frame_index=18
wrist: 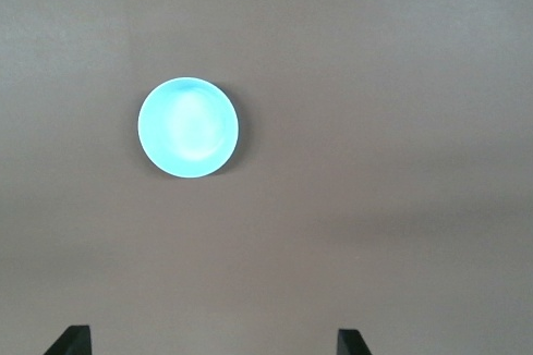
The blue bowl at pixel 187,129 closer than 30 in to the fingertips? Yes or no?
yes

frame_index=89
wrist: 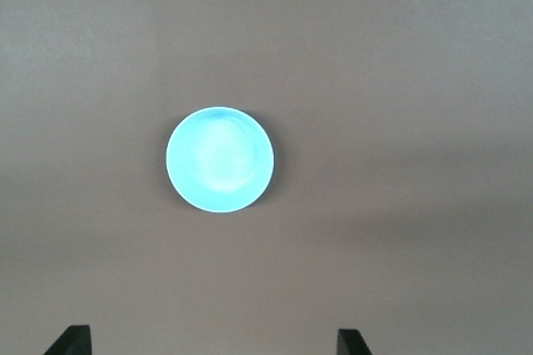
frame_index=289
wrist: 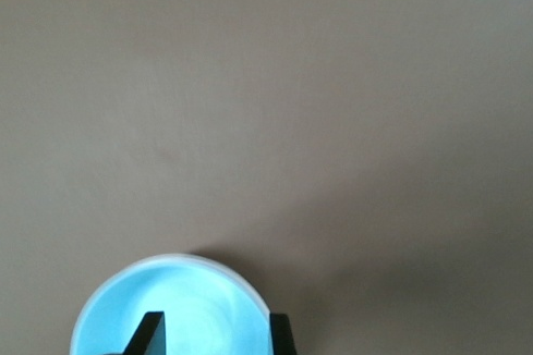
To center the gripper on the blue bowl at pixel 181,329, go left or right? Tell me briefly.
My answer: left.

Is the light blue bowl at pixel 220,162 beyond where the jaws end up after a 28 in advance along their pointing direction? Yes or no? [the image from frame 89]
no

